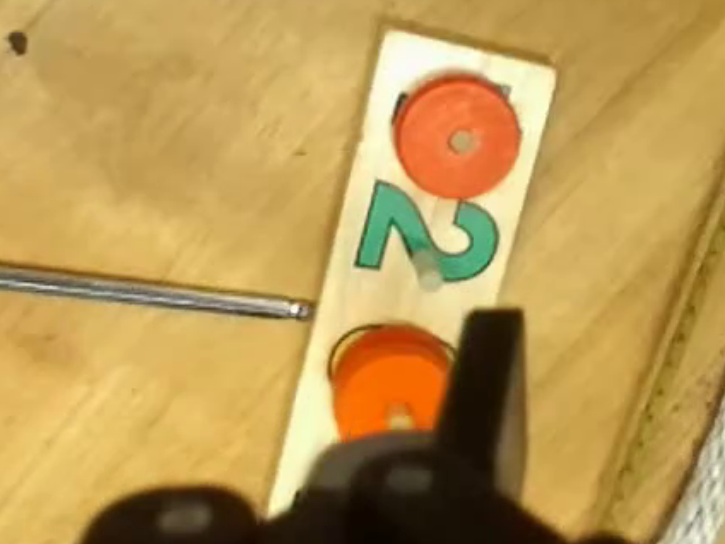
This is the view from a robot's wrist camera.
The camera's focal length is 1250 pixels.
Q: What's the range from the camera to pixel column 19, row 431?
[A] 26.6 cm
[B] 62.8 cm
[C] 96.3 cm
[D] 40.9 cm
A: D
Q: I want to know how far the orange token at pixel column 385, row 378 is from the red-orange token at pixel column 435, row 159.
[A] 6.7 cm
[B] 13.0 cm
[C] 3.4 cm
A: A
Q: Range to the red-orange token at pixel column 435, row 159?
[A] 36.7 cm
[B] 17.5 cm
A: A
Q: What's the camera's distance to the orange-handled hex key at pixel column 7, row 272?
[A] 38.5 cm
[B] 77.1 cm
A: A
